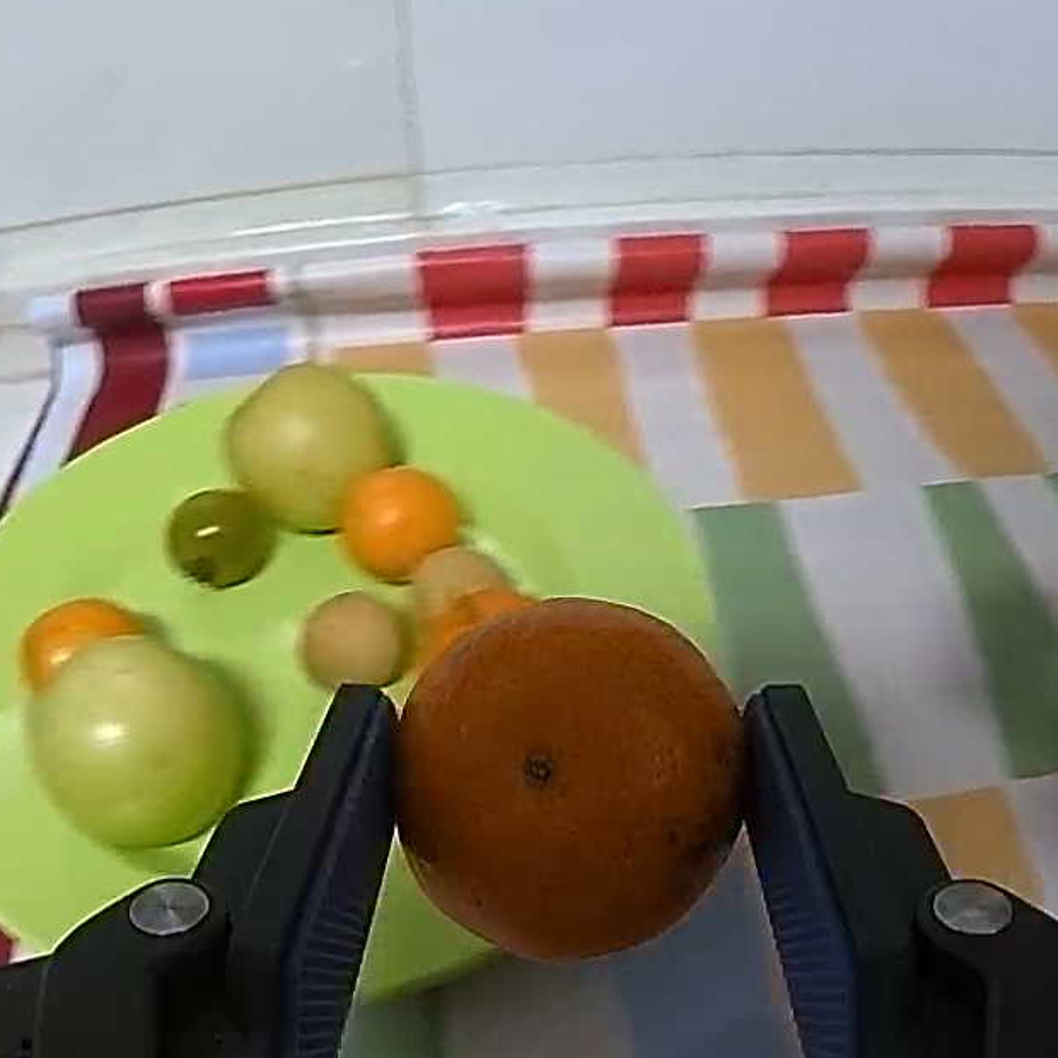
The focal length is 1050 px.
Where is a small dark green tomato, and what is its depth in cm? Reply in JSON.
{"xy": [219, 536], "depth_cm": 28.7}
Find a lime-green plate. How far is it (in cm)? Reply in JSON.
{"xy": [599, 482], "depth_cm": 31.1}
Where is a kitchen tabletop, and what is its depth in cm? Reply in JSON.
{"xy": [1009, 516], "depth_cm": 32.0}
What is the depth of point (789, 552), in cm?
31.1
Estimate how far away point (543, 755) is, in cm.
10.5
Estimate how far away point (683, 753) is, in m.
0.108
